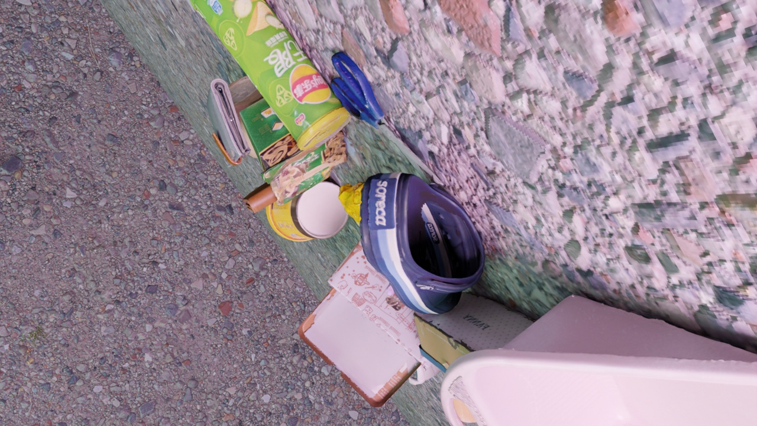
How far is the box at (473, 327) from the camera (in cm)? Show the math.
Edge pixels: (422, 355), (521, 314)
Real size across the view ≈ 11.5 cm
Size in pixels = sqrt((521 - 422)^2 + (355 - 314)^2) = 107 px
Focal length ≈ 540 px
Depth = focal length * real size / size in pixels = 540 * 11.5 / 107 = 58.0 cm
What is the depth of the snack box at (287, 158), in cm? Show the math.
Edge pixels: (261, 99), (312, 186)
Real size across the view ≈ 13.2 cm
Size in pixels = sqrt((312 - 261)^2 + (186 - 99)^2) = 101 px
Depth = focal length * real size / size in pixels = 540 * 13.2 / 101 = 70.6 cm
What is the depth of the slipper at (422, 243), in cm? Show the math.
Edge pixels: (418, 176), (418, 312)
Real size across the view ≈ 13.1 cm
Size in pixels = 312 - 176 = 136 px
Depth = focal length * real size / size in pixels = 540 * 13.1 / 136 = 52.0 cm
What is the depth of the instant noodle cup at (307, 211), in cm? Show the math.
Edge pixels: (268, 220), (339, 187)
Real size across the view ≈ 13.2 cm
Size in pixels = sqrt((339 - 268)^2 + (220 - 187)^2) = 78 px
Depth = focal length * real size / size in pixels = 540 * 13.2 / 78 = 91.4 cm
